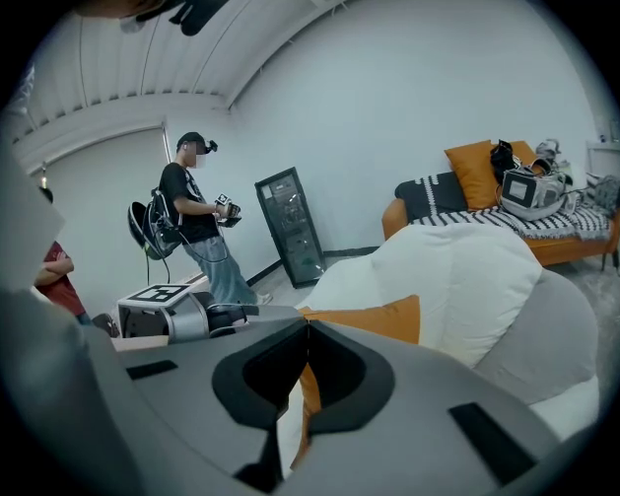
camera-to-surface at (319, 292) distance (centimeters) = 48.9
depth of the surface at (317, 116) (centimeters) = 123.2
deeper of the surface at (322, 215) and the surface at (381, 152) = surface at (322, 215)
